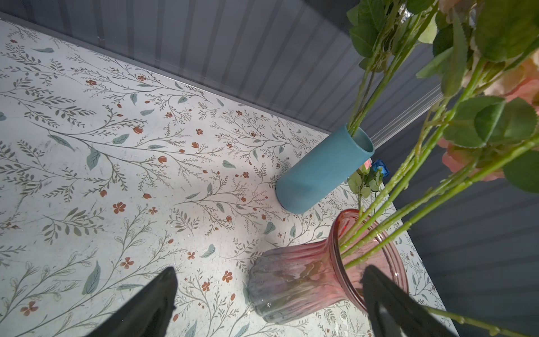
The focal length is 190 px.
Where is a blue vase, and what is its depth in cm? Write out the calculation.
Pixel: (321, 172)
Edges: (281, 204), (365, 133)
Span in the image = √((365 - 281)² + (204 - 133)²) = 110 px
Physical span ≈ 22.3 cm
Distance = focal length · physical span / span in the image = 190 · 22.3 / 110 = 38.5 cm
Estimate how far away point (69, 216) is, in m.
0.257
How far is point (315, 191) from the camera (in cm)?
38.5
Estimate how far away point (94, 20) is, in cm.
40.6
